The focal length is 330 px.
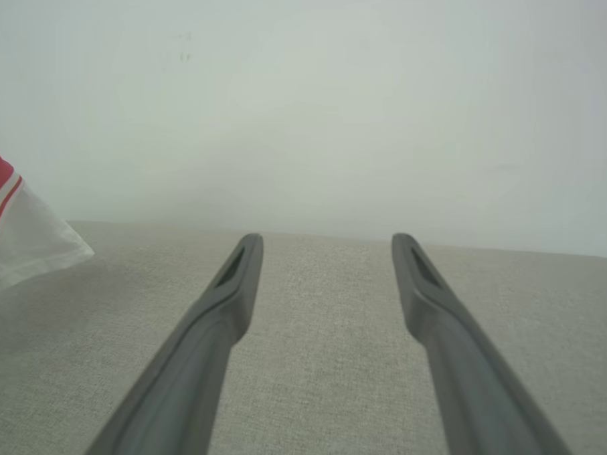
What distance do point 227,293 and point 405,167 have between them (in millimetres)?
525

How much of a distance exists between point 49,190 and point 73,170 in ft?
0.36

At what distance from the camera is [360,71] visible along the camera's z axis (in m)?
0.51

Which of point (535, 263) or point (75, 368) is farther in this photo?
point (535, 263)

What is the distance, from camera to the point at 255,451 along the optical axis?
22.2 cm

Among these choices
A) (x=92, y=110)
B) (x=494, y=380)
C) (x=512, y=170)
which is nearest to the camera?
(x=494, y=380)

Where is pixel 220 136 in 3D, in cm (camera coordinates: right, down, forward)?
(-15.5, -17.2, 62.3)

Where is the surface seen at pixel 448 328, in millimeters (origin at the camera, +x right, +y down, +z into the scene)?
(32, 23, 71)

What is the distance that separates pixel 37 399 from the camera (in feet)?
0.89

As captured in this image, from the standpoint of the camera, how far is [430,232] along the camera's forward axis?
0.60m

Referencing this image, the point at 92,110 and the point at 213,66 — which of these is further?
the point at 92,110

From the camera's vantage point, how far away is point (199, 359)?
0.07 meters

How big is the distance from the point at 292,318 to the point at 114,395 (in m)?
0.16

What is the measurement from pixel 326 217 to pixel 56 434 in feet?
1.61

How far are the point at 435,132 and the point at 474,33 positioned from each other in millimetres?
147

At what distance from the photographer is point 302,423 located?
23.4 centimetres

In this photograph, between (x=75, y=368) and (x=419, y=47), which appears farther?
(x=419, y=47)

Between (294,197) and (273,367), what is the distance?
1.329 feet

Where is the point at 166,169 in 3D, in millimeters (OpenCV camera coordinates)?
(-283, -120, 691)

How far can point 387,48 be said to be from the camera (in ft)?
1.58

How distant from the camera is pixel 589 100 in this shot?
1.436 feet

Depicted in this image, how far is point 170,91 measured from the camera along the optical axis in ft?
1.99

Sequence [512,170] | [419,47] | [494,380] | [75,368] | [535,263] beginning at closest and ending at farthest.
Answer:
[494,380], [75,368], [535,263], [419,47], [512,170]
